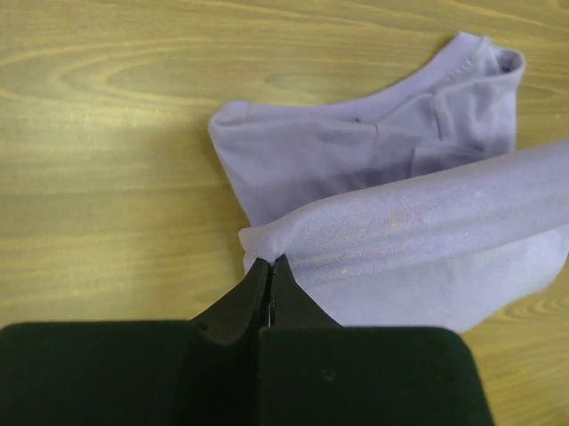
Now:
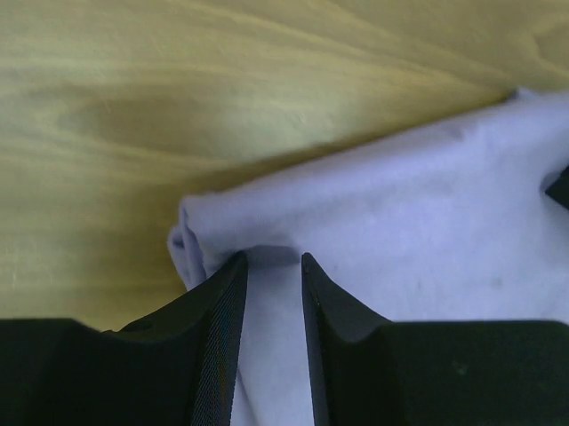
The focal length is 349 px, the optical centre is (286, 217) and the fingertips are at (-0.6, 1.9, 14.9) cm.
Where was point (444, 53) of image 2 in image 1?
[369, 8]
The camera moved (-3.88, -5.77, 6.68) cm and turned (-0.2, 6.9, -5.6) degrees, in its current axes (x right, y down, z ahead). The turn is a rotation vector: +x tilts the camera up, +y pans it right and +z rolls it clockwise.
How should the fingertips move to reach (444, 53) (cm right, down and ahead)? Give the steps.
In image 1: (369, 8)
Lens distortion: small
Corrected for the turn = (369, 8) rotated by (0.2, -6.9, 5.6) degrees = (345, 18)
Shift in x = 345 − 444 = -99 px
Pixels from centre = 345 − 286 = 59 px
Depth = (focal length × move right − pixels from centre × move ahead) ÷ shift = (349 × (-3.88) − 59 × 6.68) ÷ (-99) = (-1354.12 − 394.12) ÷ (-99) = -1748.24 ÷ (-99) = 17.7 cm
Right of the camera = (x − centre x) × depth ÷ focal length = (444 − 286) × 17.7 ÷ 349 = 8.0 cm
Down from the camera = (y − centre y) × depth ÷ focal length = (53 − 217) × 17.7 ÷ 349 = -8.3 cm
From the fingertips = (right, down, depth) − fingertips = (8.0, -8.3, 17.7) − (-0.6, 1.9, 14.9) = (8.6, -10.2, 2.8) cm
Between the fingers? no
